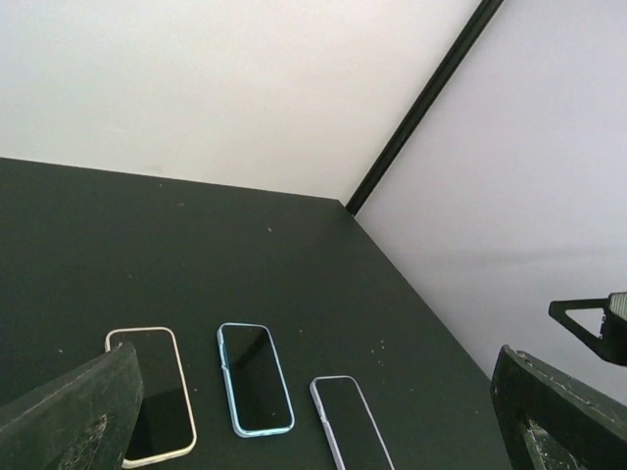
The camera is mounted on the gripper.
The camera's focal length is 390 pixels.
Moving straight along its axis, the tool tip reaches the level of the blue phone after 26 cm.
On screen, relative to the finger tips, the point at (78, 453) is lower.
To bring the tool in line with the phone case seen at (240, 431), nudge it left.
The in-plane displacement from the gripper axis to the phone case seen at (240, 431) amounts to 9 cm to the left and 30 cm down.
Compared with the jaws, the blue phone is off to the left.
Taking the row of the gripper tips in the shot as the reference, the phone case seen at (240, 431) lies below it.
